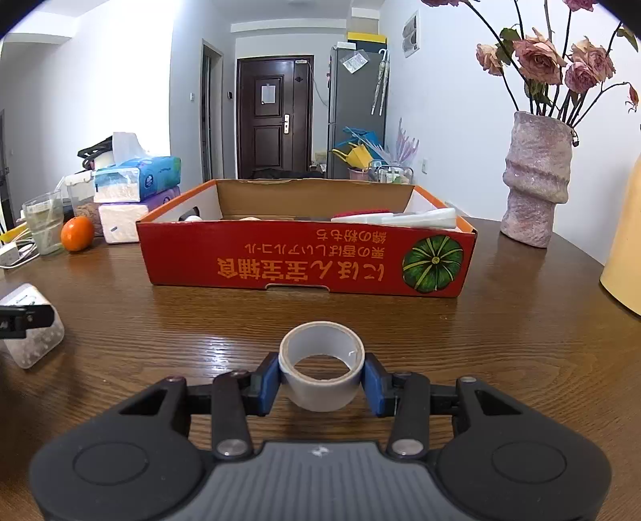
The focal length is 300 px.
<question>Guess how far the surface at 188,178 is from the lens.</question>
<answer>8.9 feet</answer>
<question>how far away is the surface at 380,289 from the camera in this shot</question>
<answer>0.9 feet</answer>
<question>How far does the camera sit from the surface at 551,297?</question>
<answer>0.9 feet</answer>
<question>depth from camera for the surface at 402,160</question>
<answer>6.8 feet</answer>
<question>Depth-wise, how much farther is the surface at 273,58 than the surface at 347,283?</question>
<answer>10.3 feet</answer>
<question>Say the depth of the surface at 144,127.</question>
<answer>6.7 feet</answer>
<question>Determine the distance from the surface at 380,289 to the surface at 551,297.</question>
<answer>0.8 feet</answer>
